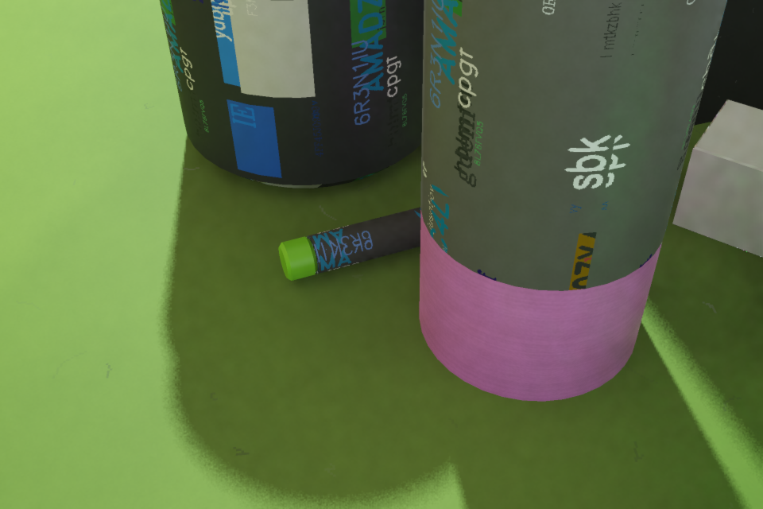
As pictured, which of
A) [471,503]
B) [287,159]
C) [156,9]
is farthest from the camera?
[156,9]

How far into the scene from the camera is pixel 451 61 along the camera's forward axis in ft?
0.576

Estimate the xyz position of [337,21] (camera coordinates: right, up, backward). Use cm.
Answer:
(-1.2, 6.4, -24.7)

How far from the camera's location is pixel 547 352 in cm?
21.5

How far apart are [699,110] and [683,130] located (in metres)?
0.138

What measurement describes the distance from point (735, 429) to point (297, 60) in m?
0.151

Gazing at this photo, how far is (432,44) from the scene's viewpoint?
0.594ft

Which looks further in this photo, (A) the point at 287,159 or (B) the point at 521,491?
(A) the point at 287,159

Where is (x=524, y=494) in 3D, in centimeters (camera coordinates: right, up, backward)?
(3.3, -5.6, -20.8)

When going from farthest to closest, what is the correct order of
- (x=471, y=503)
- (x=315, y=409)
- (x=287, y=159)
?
1. (x=287, y=159)
2. (x=315, y=409)
3. (x=471, y=503)

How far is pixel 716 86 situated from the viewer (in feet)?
0.999

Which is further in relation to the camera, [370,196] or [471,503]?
[370,196]

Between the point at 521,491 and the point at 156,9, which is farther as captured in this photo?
the point at 156,9

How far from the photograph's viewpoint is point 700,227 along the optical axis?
0.886 feet

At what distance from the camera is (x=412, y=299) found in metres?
0.254

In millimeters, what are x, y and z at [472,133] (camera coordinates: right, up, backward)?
(18, 25, -181)

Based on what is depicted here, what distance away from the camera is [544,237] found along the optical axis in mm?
189

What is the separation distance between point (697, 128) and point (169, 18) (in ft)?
0.595

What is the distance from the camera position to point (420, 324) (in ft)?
0.808

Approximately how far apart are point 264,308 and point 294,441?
4.7cm

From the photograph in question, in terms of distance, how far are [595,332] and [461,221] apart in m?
0.044

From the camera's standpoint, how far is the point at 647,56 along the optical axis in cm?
16.1

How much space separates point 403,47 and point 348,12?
2.5 centimetres
